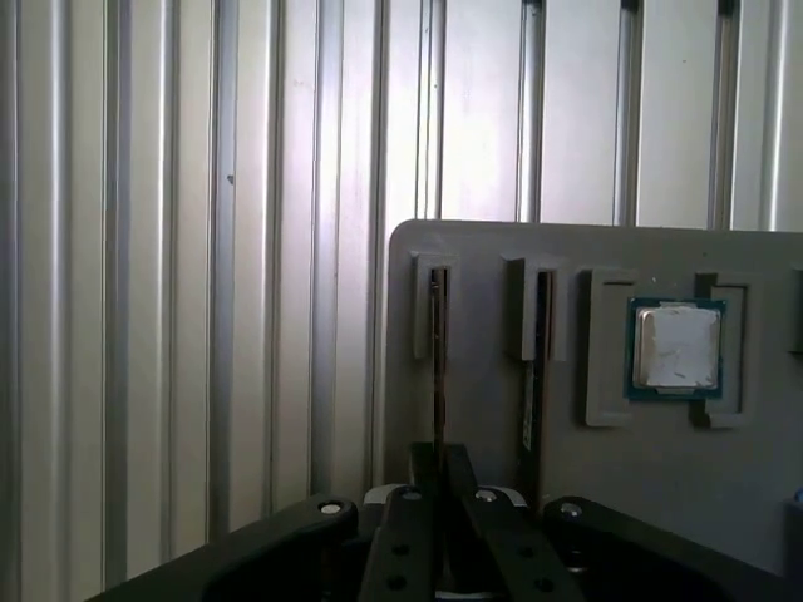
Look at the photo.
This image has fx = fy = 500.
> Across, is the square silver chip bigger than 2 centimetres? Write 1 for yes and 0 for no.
1
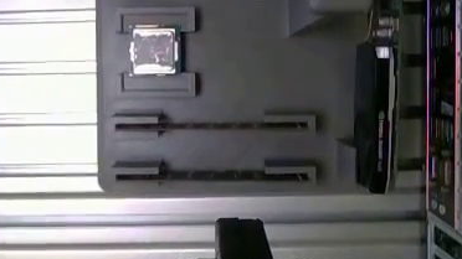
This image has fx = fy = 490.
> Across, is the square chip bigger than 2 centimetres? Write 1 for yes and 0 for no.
1
